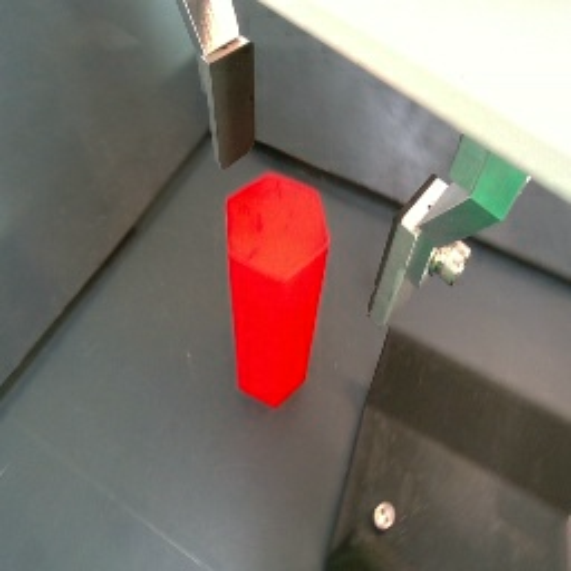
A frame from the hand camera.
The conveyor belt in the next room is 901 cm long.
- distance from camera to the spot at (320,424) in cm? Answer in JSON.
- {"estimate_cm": 22.1}
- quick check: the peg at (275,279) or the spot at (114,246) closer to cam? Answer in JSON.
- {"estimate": "peg at (275,279)"}
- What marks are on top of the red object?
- Small dark smudges
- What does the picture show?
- A red hexagonal column stands on a dark grey surface between the two fingers of a gripper.
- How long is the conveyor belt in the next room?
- The conveyor belt in the next room is 901 cm long.
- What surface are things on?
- A smooth dark grey surface
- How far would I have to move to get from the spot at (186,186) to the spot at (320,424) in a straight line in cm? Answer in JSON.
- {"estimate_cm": 19.8}
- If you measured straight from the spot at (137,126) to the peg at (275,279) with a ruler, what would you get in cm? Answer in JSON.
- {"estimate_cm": 21.0}
